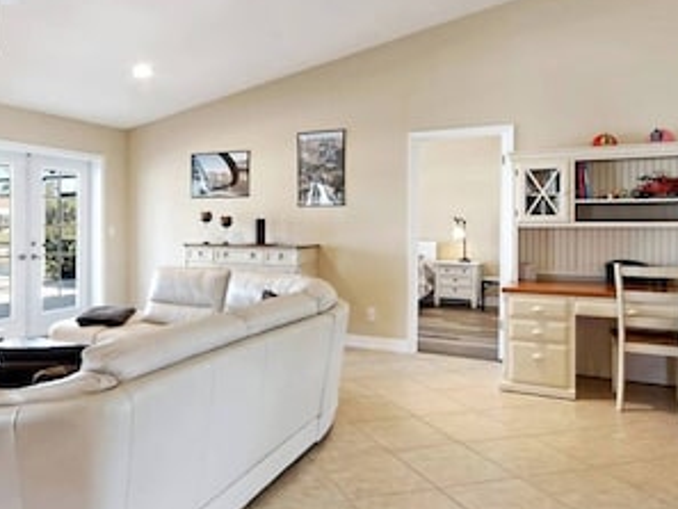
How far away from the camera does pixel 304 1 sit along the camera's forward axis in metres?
4.53

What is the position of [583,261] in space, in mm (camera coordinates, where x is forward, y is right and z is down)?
(5562, 1933, 26)

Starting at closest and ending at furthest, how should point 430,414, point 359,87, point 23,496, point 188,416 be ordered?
point 23,496 → point 188,416 → point 430,414 → point 359,87

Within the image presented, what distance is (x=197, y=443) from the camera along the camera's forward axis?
2264mm

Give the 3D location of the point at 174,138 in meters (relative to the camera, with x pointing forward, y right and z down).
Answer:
(6.92, -1.94, -1.36)

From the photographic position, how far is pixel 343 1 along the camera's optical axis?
4684 mm

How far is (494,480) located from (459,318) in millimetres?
4727

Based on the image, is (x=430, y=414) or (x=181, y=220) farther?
(x=181, y=220)

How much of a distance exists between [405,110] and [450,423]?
9.80 feet

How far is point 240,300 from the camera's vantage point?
15.3 ft

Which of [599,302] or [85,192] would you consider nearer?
[599,302]

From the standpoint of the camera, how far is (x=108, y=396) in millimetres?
1798

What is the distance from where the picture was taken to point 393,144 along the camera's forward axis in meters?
6.02

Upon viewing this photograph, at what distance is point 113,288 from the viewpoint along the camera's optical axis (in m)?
7.04

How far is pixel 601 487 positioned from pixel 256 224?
396cm

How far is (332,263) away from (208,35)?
2.61m

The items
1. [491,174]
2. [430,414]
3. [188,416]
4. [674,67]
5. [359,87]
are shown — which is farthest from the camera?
[491,174]

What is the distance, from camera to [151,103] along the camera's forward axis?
633 cm

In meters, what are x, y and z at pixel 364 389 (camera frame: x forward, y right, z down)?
(4.88, 0.14, 1.00)

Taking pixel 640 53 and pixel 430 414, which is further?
pixel 640 53

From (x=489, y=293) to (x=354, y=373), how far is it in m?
4.18

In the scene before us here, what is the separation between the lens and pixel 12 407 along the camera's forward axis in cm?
177

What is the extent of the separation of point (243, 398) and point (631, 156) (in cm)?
389
